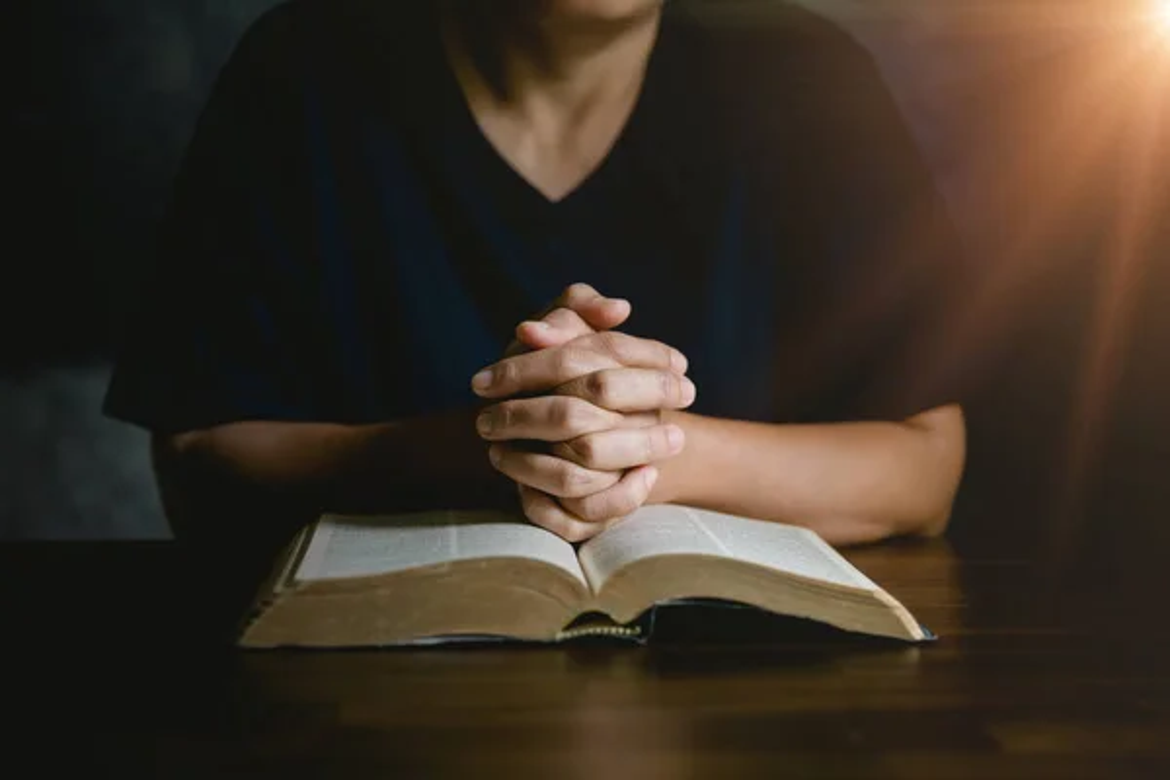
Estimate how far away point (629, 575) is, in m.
0.610
